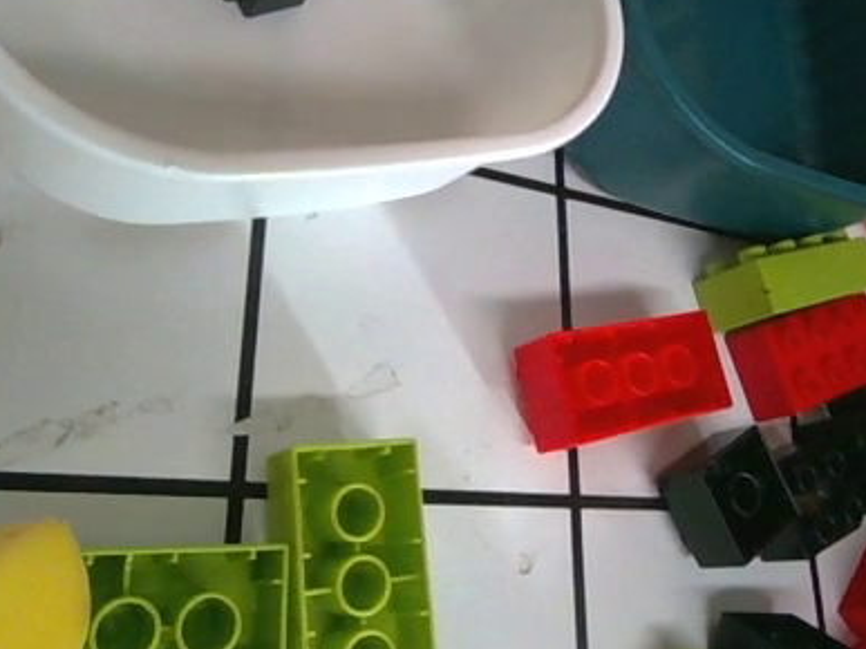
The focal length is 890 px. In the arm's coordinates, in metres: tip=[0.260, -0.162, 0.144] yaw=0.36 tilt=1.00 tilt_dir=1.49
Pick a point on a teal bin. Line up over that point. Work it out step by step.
Teal bin: at (786, 104)
Where the gripper would land: (205, 593)
Error right in the image ≈ 0.219 m
Error up in the image ≈ 0.196 m
Image right, in the arm's axes = (cos(yaw), sin(yaw)) = (cos(0.36), sin(0.36)) = (0.936, 0.352)
Image up, in the arm's axes = (-sin(yaw), cos(yaw)) = (-0.352, 0.936)
Move = error right * image right + error up * image up = 0.219 * (0.936, 0.352) + 0.196 * (-0.352, 0.936) = (0.136, 0.261) m
Target = tip + move = (0.260, -0.162) + (0.136, 0.261) = (0.396, 0.099) m
Length of the move = sqrt(0.136^2 + 0.261^2) = 0.294 m
Lined up to begin with (within 0.02 m)? 0.294 >= 0.02, so no
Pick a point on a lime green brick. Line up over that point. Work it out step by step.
Lime green brick: at (786, 276)
Where the gripper would land: (205, 593)
Error right in the image ≈ 0.174 m
Error up in the image ≈ 0.101 m
Image right, in the arm's axes = (cos(yaw), sin(yaw)) = (cos(0.36), sin(0.36)) = (0.936, 0.352)
Image up, in the arm's axes = (-sin(yaw), cos(yaw)) = (-0.352, 0.936)
Move = error right * image right + error up * image up = 0.174 * (0.936, 0.352) + 0.101 * (-0.352, 0.936) = (0.127, 0.156) m
Target = tip + move = (0.260, -0.162) + (0.127, 0.156) = (0.387, -0.006) m
Length of the move = sqrt(0.127^2 + 0.156^2) = 0.201 m
Lined up to begin with (within 0.02 m)? 0.201 >= 0.02, so no
